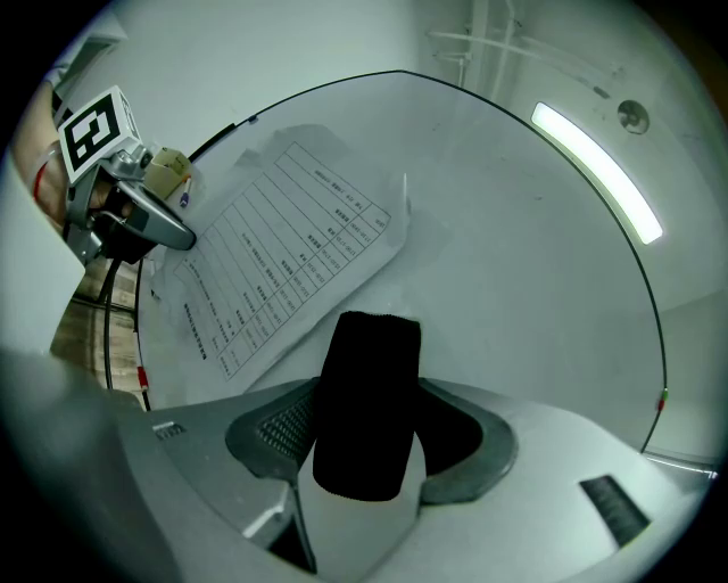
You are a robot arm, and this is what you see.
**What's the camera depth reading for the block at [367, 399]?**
9.4 cm

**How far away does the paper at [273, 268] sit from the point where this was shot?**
13.5 cm

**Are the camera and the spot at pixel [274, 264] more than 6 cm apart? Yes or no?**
Yes

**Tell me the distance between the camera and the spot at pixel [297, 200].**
15.5 cm

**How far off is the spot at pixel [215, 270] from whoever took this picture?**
14.1 cm

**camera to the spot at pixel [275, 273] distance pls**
13.4 cm

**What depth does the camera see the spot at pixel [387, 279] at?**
12.5 cm

